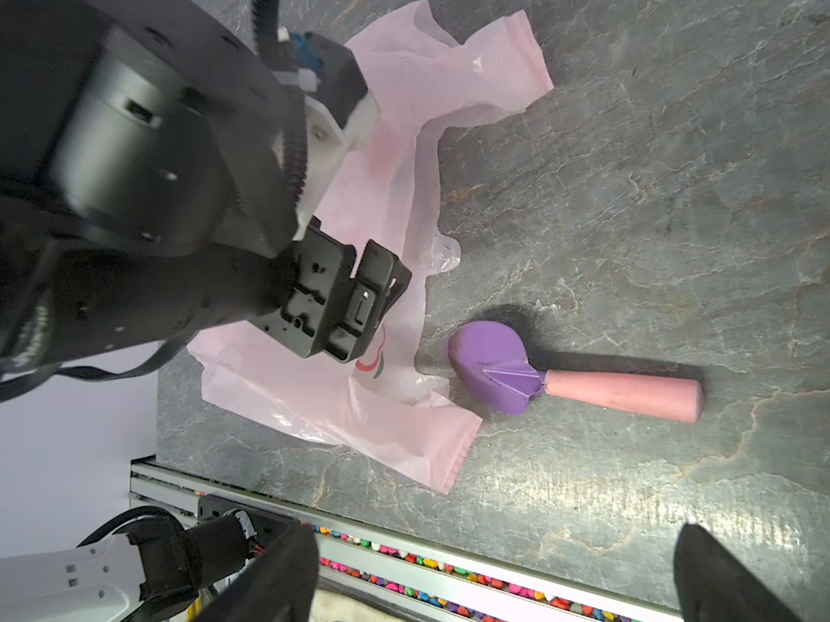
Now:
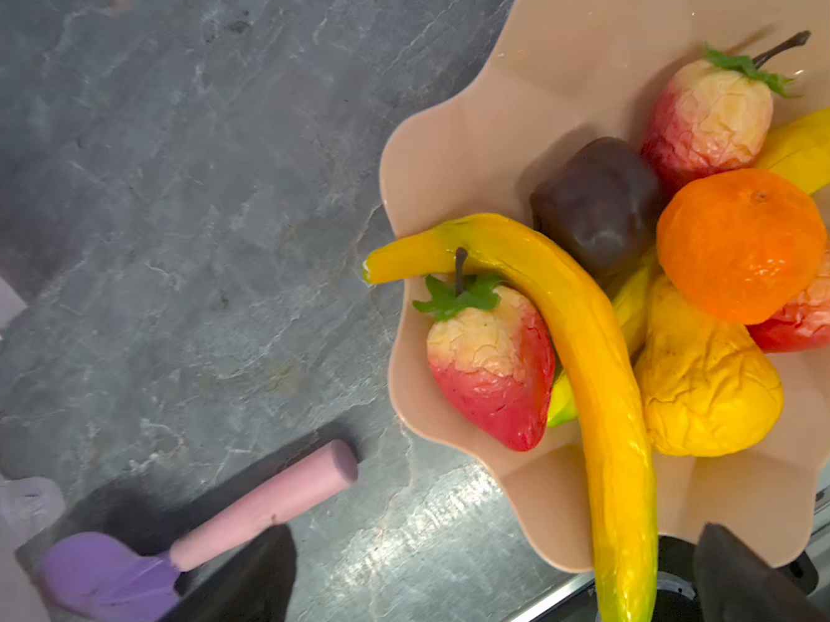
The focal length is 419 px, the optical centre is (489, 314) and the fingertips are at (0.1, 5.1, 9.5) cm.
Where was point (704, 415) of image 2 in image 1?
out of view
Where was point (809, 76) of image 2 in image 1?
out of view
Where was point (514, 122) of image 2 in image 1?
out of view
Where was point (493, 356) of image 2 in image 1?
out of view
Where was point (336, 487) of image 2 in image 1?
[681, 416]
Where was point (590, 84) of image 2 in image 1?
out of view
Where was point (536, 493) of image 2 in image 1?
out of view
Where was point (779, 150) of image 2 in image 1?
out of view
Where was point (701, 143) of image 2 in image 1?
out of view
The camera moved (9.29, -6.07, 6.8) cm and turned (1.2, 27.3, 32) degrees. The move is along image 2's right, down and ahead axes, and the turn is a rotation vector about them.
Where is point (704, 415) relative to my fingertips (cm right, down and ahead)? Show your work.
In image 1: out of view, so can't triangulate
Depth by eye ≈ 16.9 cm
Right of the camera ≈ 8.7 cm
Down from the camera ≈ 3.8 cm
Offset = (right, down, depth) - fingertips = (8.7, 3.8, 16.9) - (0.1, 5.1, 9.5) = (8.6, -1.3, 7.4) cm
Would the fingertips close on that exact spot? no
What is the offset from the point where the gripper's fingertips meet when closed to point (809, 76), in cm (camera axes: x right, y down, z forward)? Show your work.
In image 1: out of view, so can't triangulate
Depth by eye ≈ 18.4 cm
Right of the camera ≈ 14.0 cm
Down from the camera ≈ -9.8 cm
Offset = (right, down, depth) - fingertips = (14.0, -9.8, 18.4) - (0.1, 5.1, 9.5) = (13.9, -14.9, 8.9) cm
Would the fingertips close on that exact spot? no
